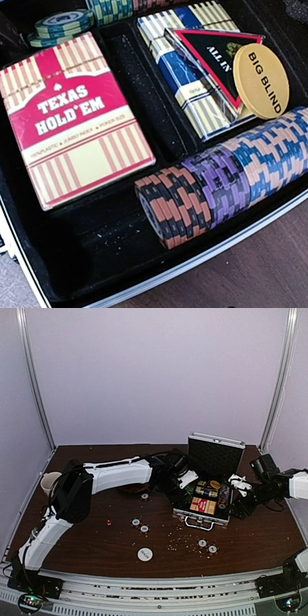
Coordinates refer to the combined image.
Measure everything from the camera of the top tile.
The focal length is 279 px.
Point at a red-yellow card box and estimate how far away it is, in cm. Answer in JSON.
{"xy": [73, 130], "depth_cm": 14.7}
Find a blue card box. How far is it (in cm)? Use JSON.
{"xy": [196, 73], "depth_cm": 15.2}
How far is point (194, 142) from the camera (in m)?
0.16
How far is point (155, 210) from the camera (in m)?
0.12
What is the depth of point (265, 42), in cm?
15.2
